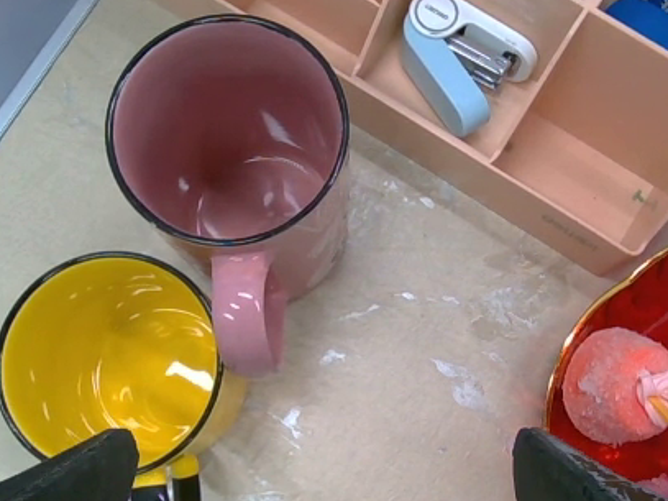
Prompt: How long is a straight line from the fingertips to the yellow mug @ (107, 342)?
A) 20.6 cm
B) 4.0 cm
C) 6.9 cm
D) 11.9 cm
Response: A

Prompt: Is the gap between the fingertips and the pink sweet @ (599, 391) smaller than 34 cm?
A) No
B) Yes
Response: B

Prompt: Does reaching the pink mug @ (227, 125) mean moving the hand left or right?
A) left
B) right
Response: A

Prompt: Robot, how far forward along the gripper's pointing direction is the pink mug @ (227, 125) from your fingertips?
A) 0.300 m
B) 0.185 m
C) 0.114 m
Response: B

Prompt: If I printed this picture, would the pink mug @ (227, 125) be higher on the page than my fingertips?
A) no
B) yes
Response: B

